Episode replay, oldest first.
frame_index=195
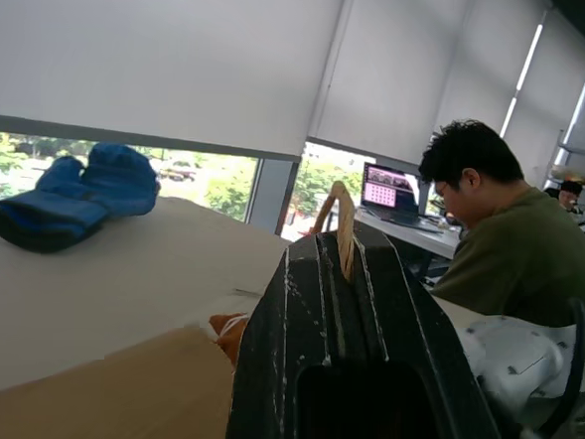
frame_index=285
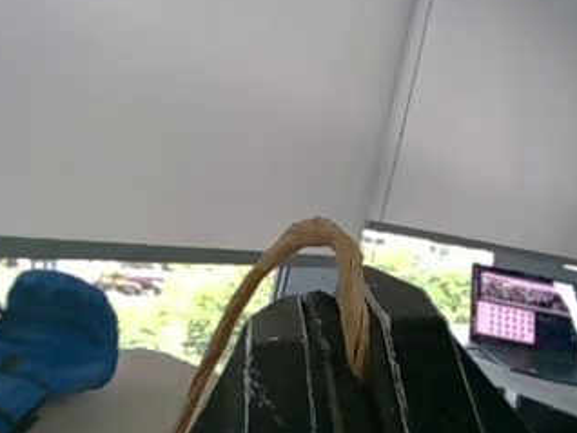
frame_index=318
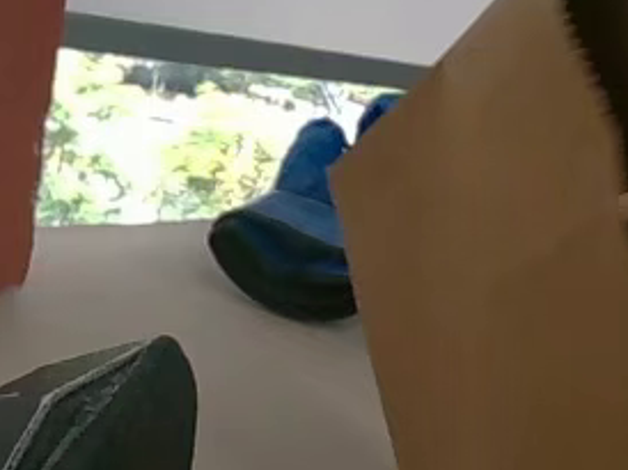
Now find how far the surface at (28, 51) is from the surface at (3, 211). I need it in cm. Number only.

9.4

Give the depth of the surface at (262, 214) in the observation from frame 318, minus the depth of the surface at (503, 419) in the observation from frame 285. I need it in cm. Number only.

54.9

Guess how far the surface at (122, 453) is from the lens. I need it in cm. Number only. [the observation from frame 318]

7.7

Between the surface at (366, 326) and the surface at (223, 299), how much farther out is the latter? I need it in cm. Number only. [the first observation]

43.4

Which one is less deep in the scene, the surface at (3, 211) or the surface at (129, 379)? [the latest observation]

surface at (129, 379)

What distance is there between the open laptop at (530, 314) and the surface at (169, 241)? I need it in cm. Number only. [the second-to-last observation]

95.2

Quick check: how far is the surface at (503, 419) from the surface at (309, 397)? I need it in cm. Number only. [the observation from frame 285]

1.8

